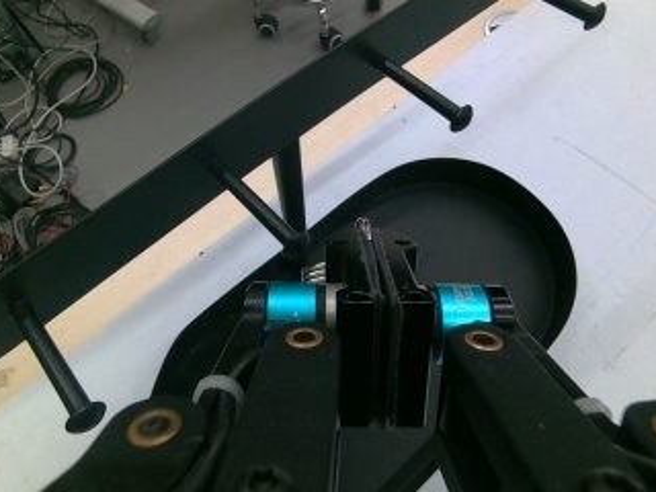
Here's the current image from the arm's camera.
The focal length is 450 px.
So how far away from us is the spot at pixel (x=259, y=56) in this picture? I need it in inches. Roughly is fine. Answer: 52
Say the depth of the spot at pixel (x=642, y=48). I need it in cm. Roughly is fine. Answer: 39
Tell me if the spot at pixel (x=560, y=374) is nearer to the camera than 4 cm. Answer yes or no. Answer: no
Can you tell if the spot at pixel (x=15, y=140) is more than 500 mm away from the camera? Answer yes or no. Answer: yes
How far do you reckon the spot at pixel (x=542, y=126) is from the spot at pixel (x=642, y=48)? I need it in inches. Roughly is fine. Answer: 5
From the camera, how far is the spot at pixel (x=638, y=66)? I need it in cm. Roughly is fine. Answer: 38
